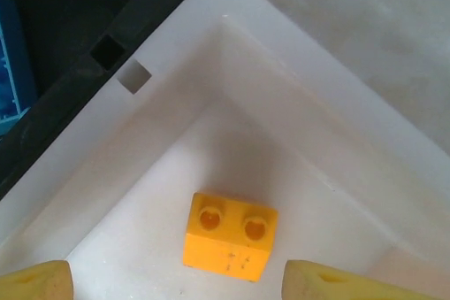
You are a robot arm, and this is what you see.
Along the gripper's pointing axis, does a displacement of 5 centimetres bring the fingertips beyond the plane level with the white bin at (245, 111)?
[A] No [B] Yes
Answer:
[A]
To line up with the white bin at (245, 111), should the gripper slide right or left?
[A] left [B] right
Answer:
[B]
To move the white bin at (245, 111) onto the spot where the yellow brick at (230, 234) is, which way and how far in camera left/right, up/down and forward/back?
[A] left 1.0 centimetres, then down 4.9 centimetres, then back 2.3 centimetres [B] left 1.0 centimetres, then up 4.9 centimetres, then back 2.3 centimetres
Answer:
[A]
